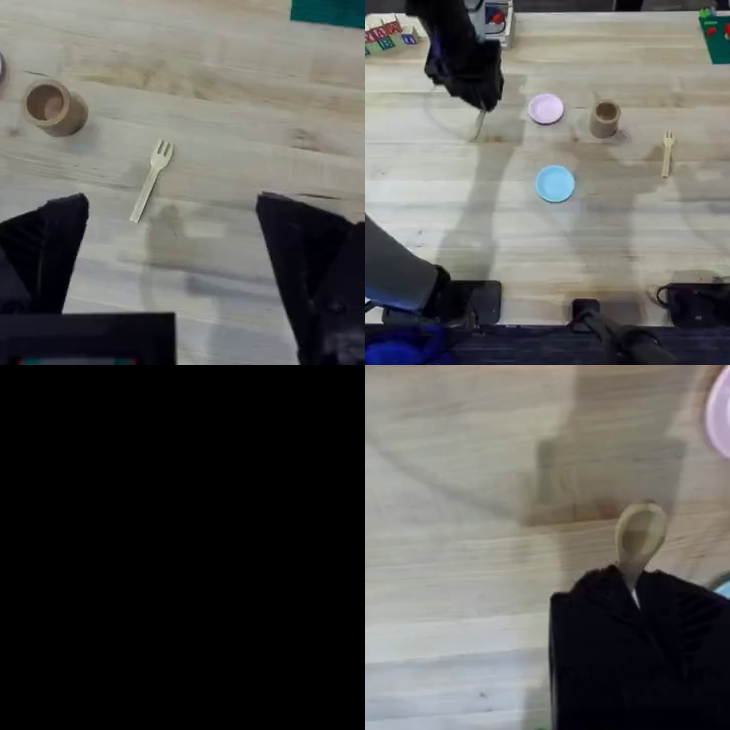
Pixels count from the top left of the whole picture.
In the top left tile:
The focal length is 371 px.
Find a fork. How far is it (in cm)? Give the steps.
Location: (152, 179)
Opposite edges: (129, 220), (168, 142)
Size in the image = √((168 - 129)² + (220 - 142)²) = 87 px
Physical size ≈ 11.3 cm
Depth = focal length × physical size / size in the image = 371 × 11.3 / 87 = 48.2 cm
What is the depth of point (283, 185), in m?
0.479
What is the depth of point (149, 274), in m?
0.469
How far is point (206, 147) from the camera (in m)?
0.485
